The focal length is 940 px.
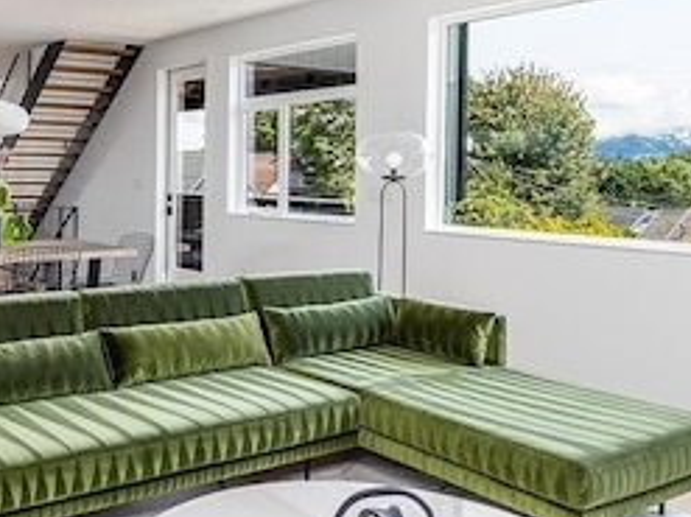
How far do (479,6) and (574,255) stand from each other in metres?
1.66

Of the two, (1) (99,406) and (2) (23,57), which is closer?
(1) (99,406)

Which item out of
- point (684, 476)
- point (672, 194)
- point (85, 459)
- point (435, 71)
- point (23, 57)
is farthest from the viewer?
point (23, 57)

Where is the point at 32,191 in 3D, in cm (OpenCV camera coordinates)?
(-360, -78, 1043)

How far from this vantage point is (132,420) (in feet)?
10.7

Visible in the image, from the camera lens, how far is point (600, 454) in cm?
315

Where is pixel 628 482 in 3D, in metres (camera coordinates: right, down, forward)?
(0.89, 0.73, 3.23)

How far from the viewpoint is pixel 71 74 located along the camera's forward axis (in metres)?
9.17

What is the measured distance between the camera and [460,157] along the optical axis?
653cm

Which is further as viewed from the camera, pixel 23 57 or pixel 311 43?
pixel 23 57

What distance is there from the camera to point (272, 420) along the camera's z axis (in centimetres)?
350

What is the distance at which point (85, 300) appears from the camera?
150 inches

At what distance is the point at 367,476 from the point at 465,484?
0.54 meters

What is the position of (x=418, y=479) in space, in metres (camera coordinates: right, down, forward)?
(0.28, 0.90, 3.90)

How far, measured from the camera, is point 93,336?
12.2 feet

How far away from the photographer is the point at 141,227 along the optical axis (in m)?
9.30

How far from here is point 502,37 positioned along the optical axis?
6.29 meters

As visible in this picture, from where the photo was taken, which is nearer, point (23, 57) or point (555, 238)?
point (555, 238)

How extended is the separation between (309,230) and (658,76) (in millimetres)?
2864

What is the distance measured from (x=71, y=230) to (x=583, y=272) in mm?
6662

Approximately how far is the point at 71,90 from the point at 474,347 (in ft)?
21.0

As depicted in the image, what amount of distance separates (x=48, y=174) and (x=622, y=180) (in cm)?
674

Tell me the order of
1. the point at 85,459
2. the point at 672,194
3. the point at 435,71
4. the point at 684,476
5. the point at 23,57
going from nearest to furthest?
the point at 85,459
the point at 684,476
the point at 672,194
the point at 435,71
the point at 23,57
